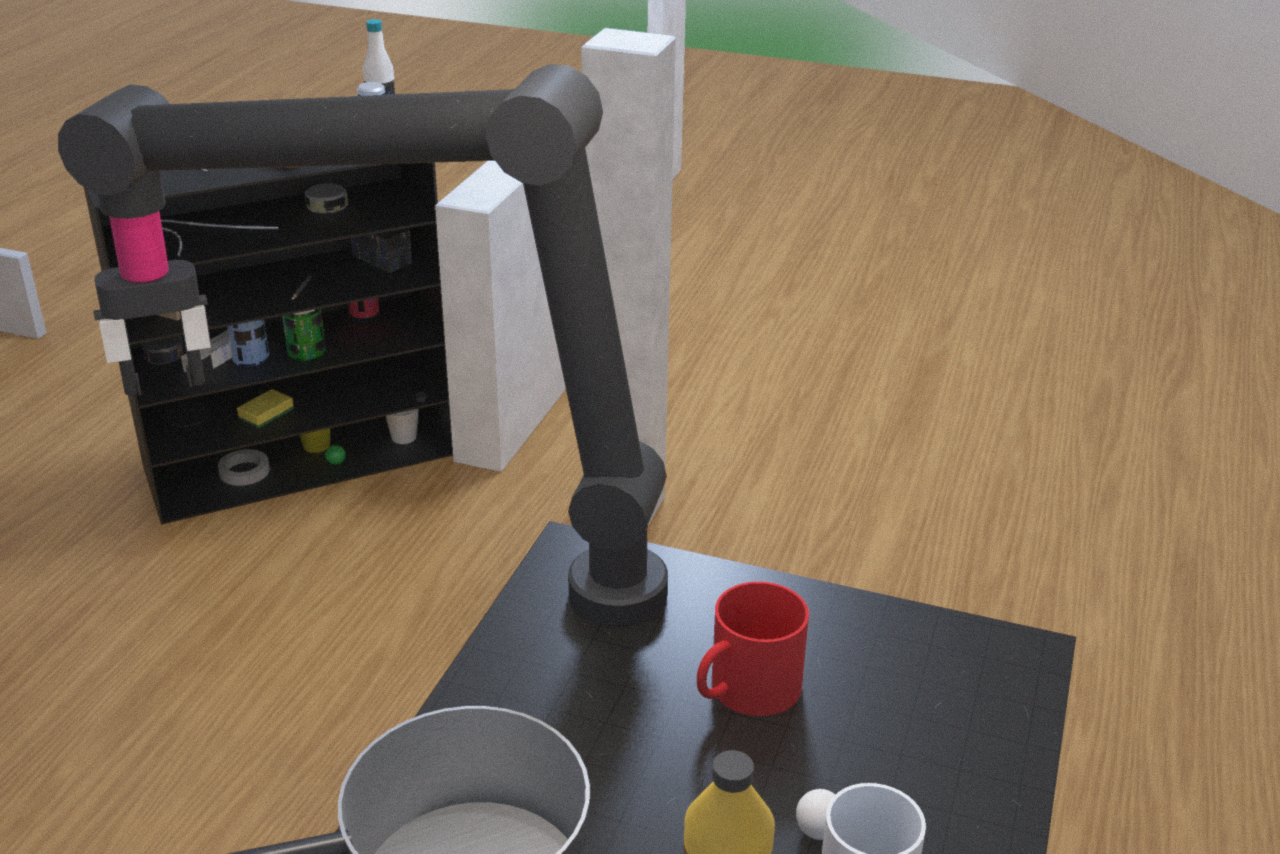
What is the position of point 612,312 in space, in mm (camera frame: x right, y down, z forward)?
(-26, -108, 1343)

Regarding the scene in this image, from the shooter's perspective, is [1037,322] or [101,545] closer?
[101,545]

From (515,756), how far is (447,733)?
0.063m

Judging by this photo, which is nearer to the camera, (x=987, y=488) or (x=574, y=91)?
(x=574, y=91)

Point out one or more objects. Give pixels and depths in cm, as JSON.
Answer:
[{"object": "mug", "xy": [756, 662], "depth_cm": 134.1}]

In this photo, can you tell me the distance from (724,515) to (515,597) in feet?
5.088

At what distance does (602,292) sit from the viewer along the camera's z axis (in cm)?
132.3

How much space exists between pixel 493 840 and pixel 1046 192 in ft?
12.398

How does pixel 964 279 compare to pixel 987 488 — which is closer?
pixel 987 488

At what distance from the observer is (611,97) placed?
2531mm

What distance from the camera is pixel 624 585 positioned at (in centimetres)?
148.3

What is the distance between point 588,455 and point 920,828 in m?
0.482

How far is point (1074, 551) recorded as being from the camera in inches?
116.08

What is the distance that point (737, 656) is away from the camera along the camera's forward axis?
4.415 ft

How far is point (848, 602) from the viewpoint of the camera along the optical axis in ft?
4.998

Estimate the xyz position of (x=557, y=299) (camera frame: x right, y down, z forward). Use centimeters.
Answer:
(-7.7, -11.9, 132.1)

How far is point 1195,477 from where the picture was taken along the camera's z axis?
318.5 centimetres

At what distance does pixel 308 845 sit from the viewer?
1.084m
